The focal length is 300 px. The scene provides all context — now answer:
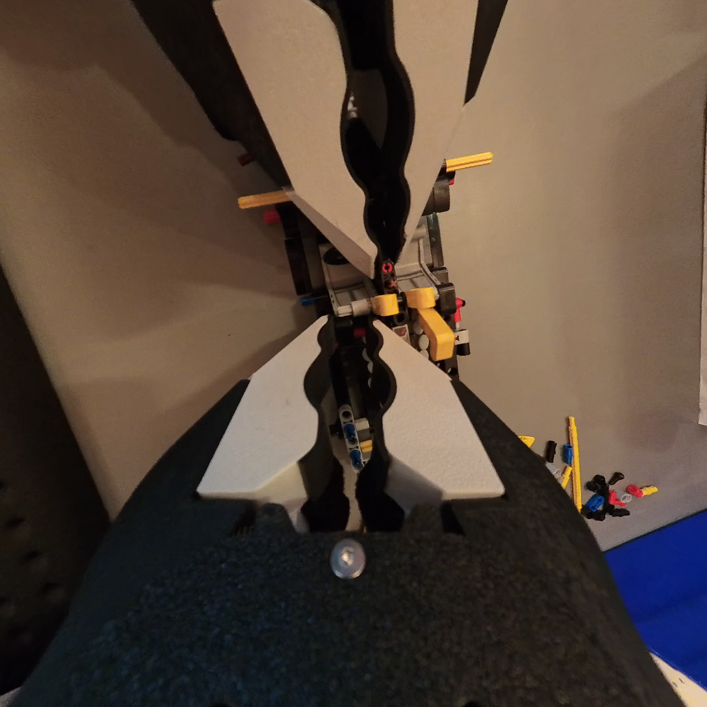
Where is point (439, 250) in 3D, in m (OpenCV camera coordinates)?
(0.048, -0.058, 0.168)

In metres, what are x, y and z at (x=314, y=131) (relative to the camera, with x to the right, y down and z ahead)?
(-0.011, -0.062, 0.083)

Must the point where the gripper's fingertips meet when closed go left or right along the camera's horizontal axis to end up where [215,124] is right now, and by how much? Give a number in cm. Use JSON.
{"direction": "left", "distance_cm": 4.6}

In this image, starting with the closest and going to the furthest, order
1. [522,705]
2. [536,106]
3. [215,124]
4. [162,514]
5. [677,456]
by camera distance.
[522,705] → [162,514] → [215,124] → [536,106] → [677,456]

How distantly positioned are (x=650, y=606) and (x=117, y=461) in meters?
0.367

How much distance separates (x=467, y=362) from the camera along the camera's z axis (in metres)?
0.204

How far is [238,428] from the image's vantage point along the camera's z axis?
7.8cm

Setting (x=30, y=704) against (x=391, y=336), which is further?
(x=391, y=336)

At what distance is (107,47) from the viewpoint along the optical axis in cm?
14.3

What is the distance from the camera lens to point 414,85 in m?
0.085

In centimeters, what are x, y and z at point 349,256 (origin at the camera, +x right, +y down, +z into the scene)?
(-0.2, -4.2, 12.8)

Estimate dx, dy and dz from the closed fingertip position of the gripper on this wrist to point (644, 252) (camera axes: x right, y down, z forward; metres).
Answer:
(0.208, -0.057, 0.059)

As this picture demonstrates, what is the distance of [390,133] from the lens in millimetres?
103

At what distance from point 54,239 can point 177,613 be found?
0.638 feet

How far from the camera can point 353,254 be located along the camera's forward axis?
0.412 ft

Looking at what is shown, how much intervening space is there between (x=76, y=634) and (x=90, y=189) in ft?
0.622

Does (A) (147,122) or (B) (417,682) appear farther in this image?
(A) (147,122)

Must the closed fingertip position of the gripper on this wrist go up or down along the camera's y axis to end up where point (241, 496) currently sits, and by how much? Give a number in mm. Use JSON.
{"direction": "down", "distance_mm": 46}

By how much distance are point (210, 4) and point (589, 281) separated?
246 mm

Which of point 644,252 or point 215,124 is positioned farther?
point 644,252

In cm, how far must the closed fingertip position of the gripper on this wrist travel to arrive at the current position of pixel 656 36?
26.5

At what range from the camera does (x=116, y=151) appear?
0.151m

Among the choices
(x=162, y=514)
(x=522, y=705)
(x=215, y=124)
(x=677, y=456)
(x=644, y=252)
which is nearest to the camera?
(x=522, y=705)

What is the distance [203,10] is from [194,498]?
100mm

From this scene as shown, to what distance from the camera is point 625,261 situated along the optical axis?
0.689ft

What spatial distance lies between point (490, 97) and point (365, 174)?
0.114 m

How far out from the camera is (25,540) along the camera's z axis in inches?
6.17
